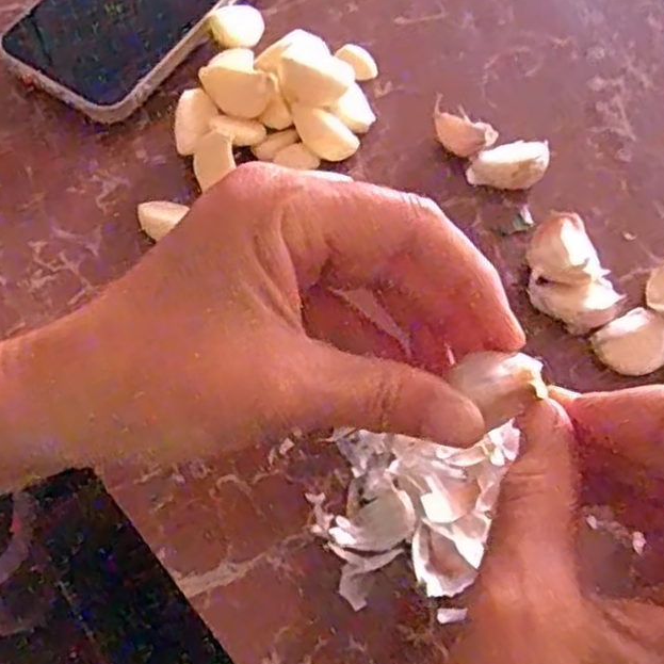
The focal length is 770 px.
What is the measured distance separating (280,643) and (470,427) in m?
0.112

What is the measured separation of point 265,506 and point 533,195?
0.178 m

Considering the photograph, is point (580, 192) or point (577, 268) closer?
point (577, 268)

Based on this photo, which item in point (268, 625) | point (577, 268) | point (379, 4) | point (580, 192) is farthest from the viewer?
point (379, 4)

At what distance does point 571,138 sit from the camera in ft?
1.162

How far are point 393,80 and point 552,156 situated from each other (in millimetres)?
82

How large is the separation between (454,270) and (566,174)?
0.505 ft

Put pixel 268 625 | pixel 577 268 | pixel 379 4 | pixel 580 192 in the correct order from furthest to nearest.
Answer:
pixel 379 4, pixel 580 192, pixel 577 268, pixel 268 625

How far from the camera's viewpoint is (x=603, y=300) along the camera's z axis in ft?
1.025

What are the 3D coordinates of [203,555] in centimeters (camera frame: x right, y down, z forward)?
(-4.7, 8.2, 27.9)

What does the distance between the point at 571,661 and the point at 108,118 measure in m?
0.285

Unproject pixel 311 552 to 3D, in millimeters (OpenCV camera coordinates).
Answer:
(-7, 81, 279)

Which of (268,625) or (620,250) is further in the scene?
(620,250)

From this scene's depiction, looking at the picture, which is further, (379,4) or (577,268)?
(379,4)

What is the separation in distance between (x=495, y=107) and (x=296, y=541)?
21.6cm

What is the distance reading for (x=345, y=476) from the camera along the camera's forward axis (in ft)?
0.962

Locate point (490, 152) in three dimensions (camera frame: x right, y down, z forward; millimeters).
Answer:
(68, -77, 335)

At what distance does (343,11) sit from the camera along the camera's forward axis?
38.4 centimetres

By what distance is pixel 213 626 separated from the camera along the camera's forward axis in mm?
270

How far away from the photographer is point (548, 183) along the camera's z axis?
1.125ft

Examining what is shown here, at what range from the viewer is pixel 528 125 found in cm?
35.6

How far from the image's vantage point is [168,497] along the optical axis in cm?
28.7

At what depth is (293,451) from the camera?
11.65 inches
